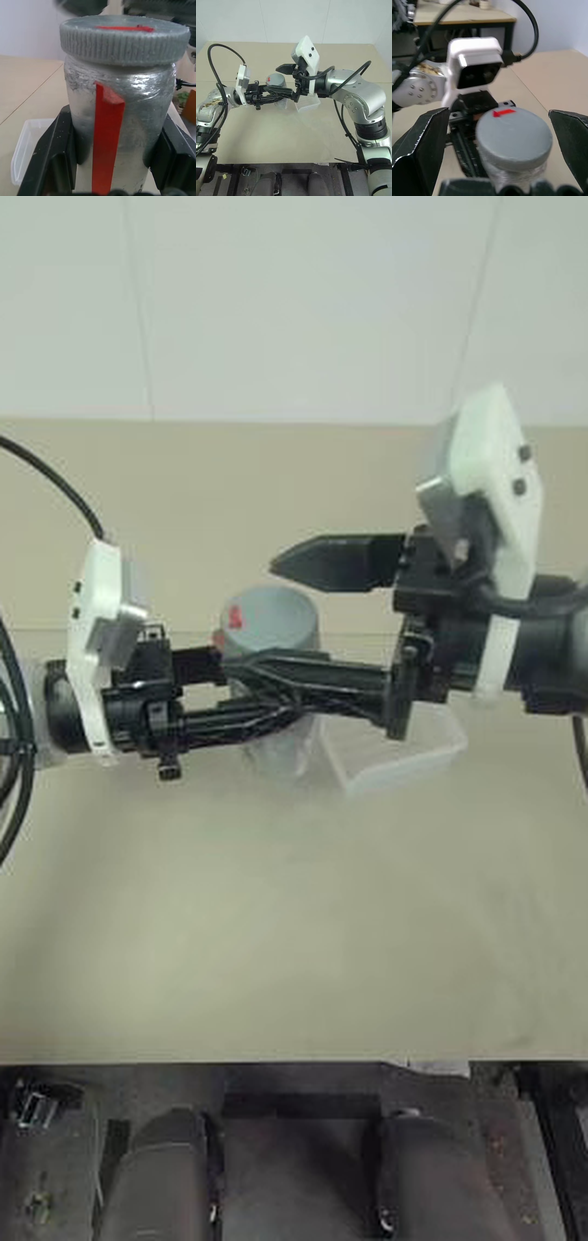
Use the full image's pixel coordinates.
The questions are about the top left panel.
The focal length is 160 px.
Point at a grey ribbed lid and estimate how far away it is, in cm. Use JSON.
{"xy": [124, 39], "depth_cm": 4.9}
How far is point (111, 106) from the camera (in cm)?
5.5
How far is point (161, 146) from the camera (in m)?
0.066
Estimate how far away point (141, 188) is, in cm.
8.7
